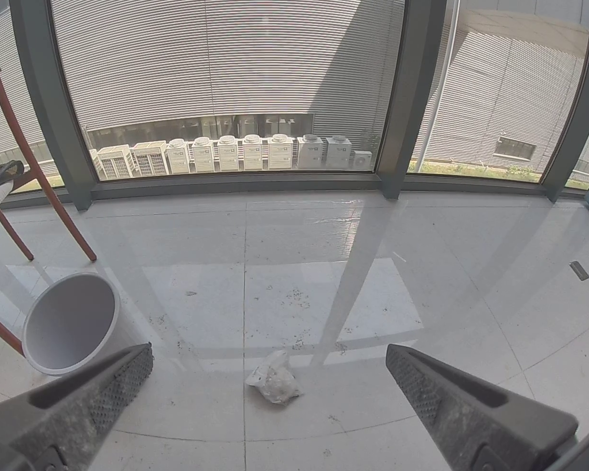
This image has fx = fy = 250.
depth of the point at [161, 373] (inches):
19.9
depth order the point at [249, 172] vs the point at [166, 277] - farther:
point at [249, 172]
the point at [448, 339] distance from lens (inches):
23.3
